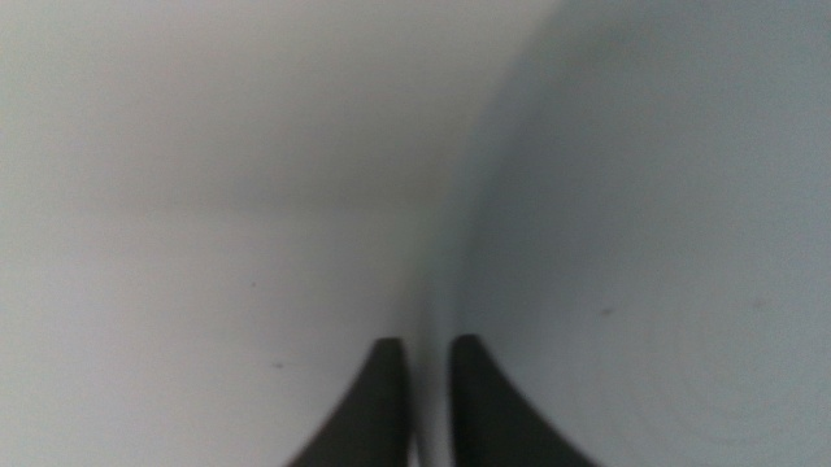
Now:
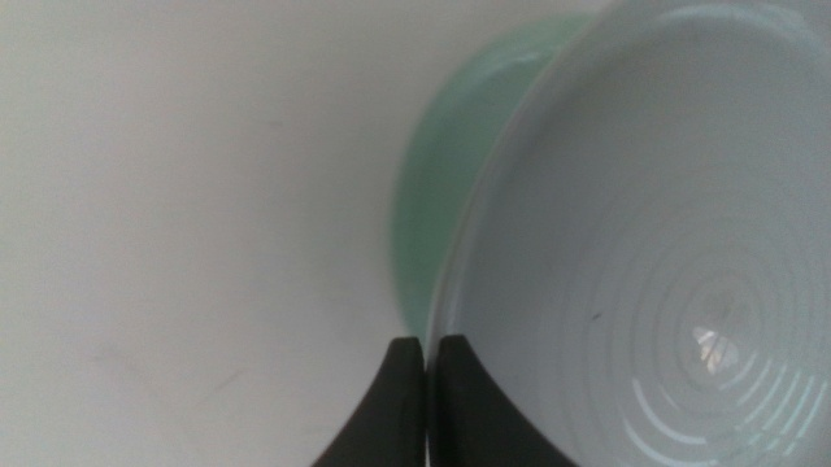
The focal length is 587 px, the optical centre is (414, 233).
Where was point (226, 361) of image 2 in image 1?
out of view
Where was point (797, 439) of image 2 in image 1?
out of view
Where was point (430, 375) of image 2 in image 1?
on the gripper
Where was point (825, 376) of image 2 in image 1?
out of view
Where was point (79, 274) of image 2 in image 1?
out of view
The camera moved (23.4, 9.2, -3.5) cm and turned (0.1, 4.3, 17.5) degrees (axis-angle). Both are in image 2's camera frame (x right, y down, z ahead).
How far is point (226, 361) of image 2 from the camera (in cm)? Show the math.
Same point in image 1: out of view, so can't triangulate
Depth ~ 23.0 cm
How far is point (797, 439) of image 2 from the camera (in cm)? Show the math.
Same point in image 1: out of view, so can't triangulate
Depth ~ 15.6 cm
